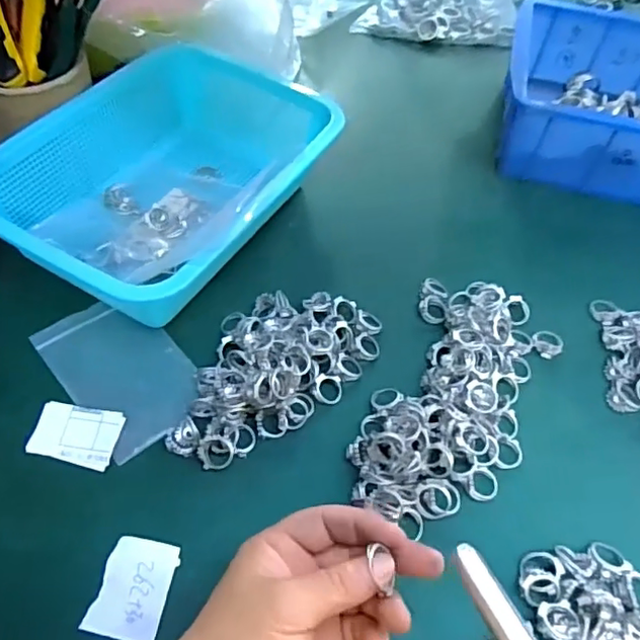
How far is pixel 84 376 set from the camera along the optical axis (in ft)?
1.320

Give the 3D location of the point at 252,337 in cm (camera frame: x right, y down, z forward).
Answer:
(-4.6, 1.2, 40.1)

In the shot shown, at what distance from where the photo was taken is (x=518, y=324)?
1.542 feet

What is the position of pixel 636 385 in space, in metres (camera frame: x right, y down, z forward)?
(0.228, 0.047, 0.436)

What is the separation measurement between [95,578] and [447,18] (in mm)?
700

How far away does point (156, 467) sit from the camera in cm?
37.1

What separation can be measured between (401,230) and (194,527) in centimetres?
30.9

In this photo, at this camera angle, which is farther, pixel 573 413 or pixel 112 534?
pixel 573 413

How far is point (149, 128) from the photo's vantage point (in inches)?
20.78

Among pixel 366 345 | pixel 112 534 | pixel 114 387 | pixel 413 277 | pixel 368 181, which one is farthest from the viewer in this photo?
pixel 368 181

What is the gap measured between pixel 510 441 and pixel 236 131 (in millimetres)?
358

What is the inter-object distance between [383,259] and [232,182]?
152 mm

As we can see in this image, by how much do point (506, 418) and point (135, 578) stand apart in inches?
10.22

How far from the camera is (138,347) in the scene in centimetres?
42.1

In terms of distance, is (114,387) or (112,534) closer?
(112,534)

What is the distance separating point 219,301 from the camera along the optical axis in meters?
0.461

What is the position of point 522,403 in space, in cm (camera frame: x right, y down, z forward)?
(14.2, 5.9, 42.5)

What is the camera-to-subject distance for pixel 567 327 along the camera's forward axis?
0.474 metres

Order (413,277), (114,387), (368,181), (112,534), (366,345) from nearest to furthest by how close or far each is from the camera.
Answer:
1. (112,534)
2. (114,387)
3. (366,345)
4. (413,277)
5. (368,181)

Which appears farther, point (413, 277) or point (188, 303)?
point (413, 277)

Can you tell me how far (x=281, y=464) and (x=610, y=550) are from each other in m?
0.207

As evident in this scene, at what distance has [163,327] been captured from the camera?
0.435 meters

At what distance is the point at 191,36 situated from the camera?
1.855ft
